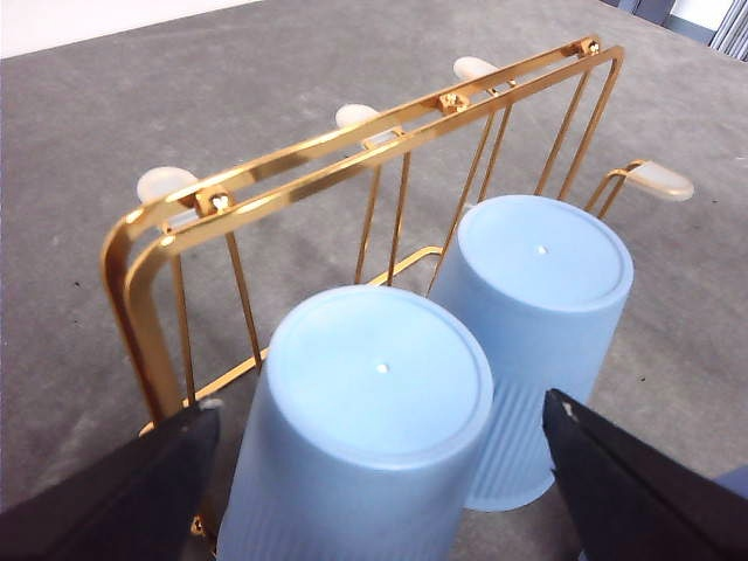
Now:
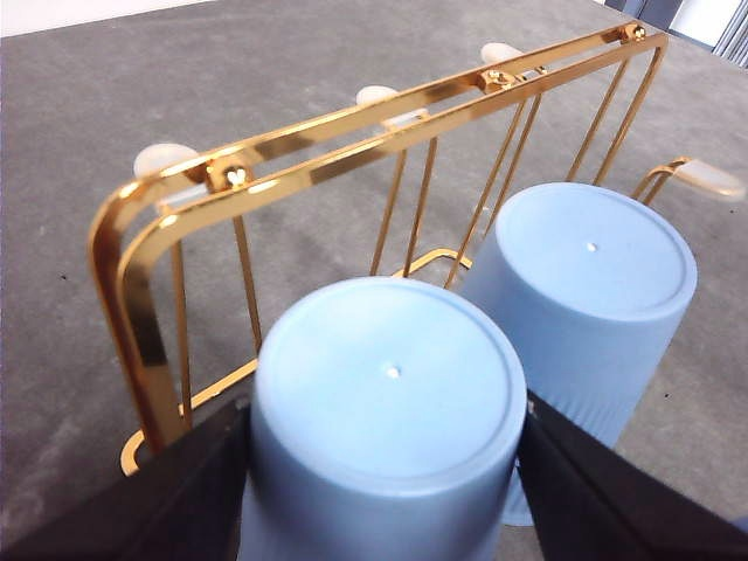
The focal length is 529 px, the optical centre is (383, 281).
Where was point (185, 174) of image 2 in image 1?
[178, 202]
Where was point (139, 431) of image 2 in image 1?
[150, 423]
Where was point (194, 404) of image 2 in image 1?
[198, 398]
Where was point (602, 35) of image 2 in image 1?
[561, 50]
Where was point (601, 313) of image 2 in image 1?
[545, 306]
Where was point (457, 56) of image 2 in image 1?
[448, 57]
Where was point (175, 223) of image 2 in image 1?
[173, 243]
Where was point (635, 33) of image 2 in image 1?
[590, 48]
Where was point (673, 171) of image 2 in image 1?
[627, 173]
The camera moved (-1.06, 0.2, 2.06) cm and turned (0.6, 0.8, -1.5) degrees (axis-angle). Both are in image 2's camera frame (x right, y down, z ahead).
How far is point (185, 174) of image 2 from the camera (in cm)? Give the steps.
Same point in image 1: (178, 202)
Lens distortion: small
Corrected for the turn = (178, 202) rotated by (-0.6, -0.8, 1.5) degrees = (172, 202)
Parallax in y = 202 - 174 = 28 px
Pixels from centre = 202 - 281 = -79 px
Depth = (focal length * move down - pixels from centre * move ahead) / parallax = (529 * 0.2 - (-79) * 2.06) / 28 = (105.8 - (-162.74)) / 28 = 268.54 / 28 = 9.6 cm
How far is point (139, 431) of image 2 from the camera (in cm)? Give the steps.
Same point in image 1: (150, 423)
Lens distortion: small
Corrected for the turn = (150, 423) rotated by (-0.6, -0.8, 1.5) degrees = (137, 424)
Parallax in y = 424 - 431 = -7 px, too small to triangulate
Depth ~ 24.2 cm
